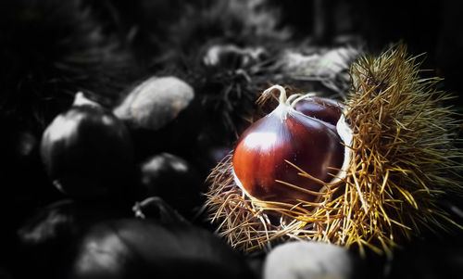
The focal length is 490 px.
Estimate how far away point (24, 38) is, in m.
0.186
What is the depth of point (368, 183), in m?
0.124
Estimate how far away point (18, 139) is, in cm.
14.9
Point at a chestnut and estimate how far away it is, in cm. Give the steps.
Position in the image: (288, 153)
Opposite edges: (241, 186), (339, 110)
Apparent size = √((339 - 241)² + (186 - 110)²) = 124 px
Physical size ≈ 3.2 cm
Distance from the camera = focal length × physical size / apparent size = 490 × 3.2 / 124 = 12.6 cm
